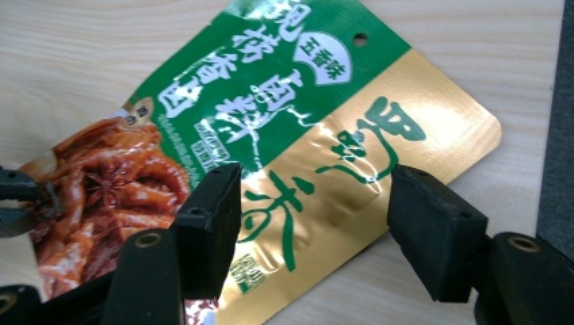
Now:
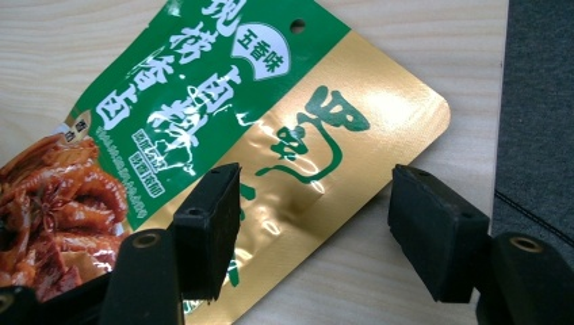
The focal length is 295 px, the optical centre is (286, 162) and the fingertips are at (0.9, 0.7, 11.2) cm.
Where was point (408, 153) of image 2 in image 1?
[460, 164]
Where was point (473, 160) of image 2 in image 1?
[520, 173]
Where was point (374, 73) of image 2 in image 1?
[432, 90]
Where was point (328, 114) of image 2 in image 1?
[386, 123]
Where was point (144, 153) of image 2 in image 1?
[206, 143]
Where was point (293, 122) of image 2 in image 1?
[353, 127]
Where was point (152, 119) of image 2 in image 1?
[214, 112]
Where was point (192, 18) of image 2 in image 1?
[255, 20]
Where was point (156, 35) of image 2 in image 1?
[218, 33]
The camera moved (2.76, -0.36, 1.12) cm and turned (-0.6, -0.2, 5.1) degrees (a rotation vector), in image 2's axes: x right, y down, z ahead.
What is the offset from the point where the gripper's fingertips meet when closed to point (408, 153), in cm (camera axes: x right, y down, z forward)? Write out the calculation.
Match in image 1: (460, 164)
Lens distortion: small
Without the rotation = (460, 164) rotated by (0.6, 0.2, -5.1) degrees = (461, 145)
Parallax in x = 461 - 408 = 53 px
Pixels from centre = 461 - 286 = 175 px
Depth = (focal length * move right - pixels from centre * move ahead) / parallax = (295 * 2.76 - 175 * 1.12) / 53 = (814.2 - 196) / 53 = 618.2 / 53 = 11.7 cm
Right of the camera = (x - centre x) * depth / focal length = (408 - 286) * 11.7 / 295 = 4.8 cm
Down from the camera = (y - centre y) * depth / focal length = (153 - 162) * 11.7 / 295 = -0.4 cm
From the fingertips = (right, down, depth) - fingertips = (4.8, -0.4, 11.7) - (0.9, 0.7, 11.2) = (3.9, -1.1, 0.5) cm
Between the fingers? maybe
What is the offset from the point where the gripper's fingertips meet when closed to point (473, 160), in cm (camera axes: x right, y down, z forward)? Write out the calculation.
Match in image 1: (520, 173)
Lens distortion: small
Without the rotation = (520, 173) rotated by (0.6, 0.2, -5.1) degrees = (522, 149)
Parallax in x = 522 - 473 = 49 px
Pixels from centre = 522 - 286 = 236 px
Depth = (focal length * move right - pixels from centre * move ahead) / parallax = (295 * 2.76 - 236 * 1.12) / 49 = (814.2 - 264.32) / 49 = 549.88 / 49 = 11.2 cm
Right of the camera = (x - centre x) * depth / focal length = (473 - 286) * 11.2 / 295 = 7.1 cm
Down from the camera = (y - centre y) * depth / focal length = (160 - 162) * 11.2 / 295 = -0.1 cm
From the fingertips = (right, down, depth) - fingertips = (7.1, -0.1, 11.2) - (0.9, 0.7, 11.2) = (6.2, -0.8, 0.0) cm
Between the fingers? no
